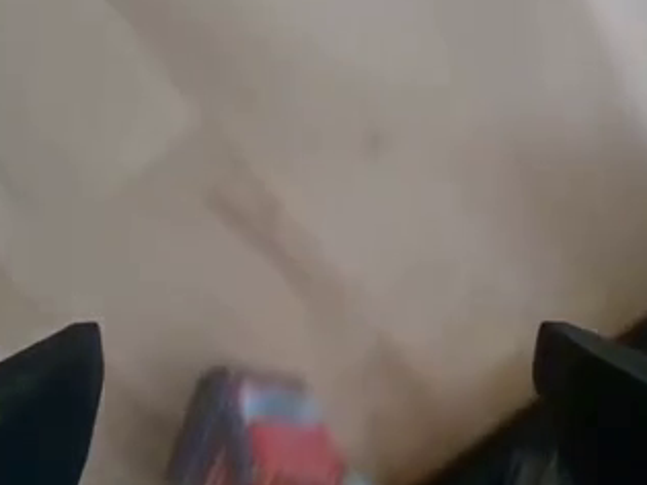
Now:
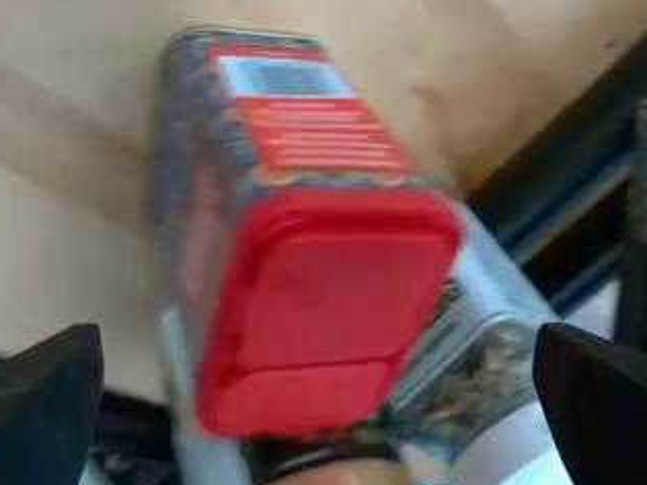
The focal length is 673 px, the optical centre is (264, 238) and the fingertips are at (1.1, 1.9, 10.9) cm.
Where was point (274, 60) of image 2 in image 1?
[273, 391]
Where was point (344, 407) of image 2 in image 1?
out of view
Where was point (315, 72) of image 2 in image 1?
[297, 403]
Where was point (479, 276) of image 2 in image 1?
out of view
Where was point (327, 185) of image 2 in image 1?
out of view
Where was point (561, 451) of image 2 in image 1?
out of view
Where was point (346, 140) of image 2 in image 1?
[307, 456]
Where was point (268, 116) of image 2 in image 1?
[264, 433]
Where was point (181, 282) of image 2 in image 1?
out of view
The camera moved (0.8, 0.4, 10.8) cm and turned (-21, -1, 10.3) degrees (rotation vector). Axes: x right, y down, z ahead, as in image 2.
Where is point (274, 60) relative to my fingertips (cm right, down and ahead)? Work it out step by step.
In image 1: (273, 391)
Lens distortion: small
Corrected for the turn = (273, 391) rotated by (21, 1, -10.3) degrees = (289, 137)
Parallax in y = 137 - 60 = 77 px
Pixels from centre = 137 - 238 = -101 px
Depth = (focal length * move down - pixels from centre * move ahead) / parallax = (673 * 0.4 - (-101) * 10.8) / 77 = (269.2 - (-1090.8)) / 77 = 1360 / 77 = 17.7 cm
Right of the camera = (x - centre x) * depth / focal length = (274 - 264) * 17.7 / 673 = 0.3 cm
Down from the camera = (y - centre y) * depth / focal length = (60 - 238) * 17.7 / 673 = -4.7 cm
Offset = (right, down, depth) - fingertips = (0.3, -4.7, 17.7) - (1.1, 1.9, 10.9) = (-0.8, -6.6, 6.8) cm
Would closing now pinch that exact spot? no
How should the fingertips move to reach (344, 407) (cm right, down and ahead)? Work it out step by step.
In image 1: out of view, so can't triangulate
Depth ~ 16.8 cm
Right of the camera = (x - centre x) * depth / focal length = (344 - 264) * 16.8 / 673 = 2.0 cm
Down from the camera = (y - centre y) * depth / focal length = (407 - 238) * 16.8 / 673 = 4.2 cm
Offset = (right, down, depth) - fingertips = (2.0, 4.2, 16.8) - (1.1, 1.9, 10.9) = (0.9, 2.3, 5.9) cm
Would closing now pinch that exact spot? no
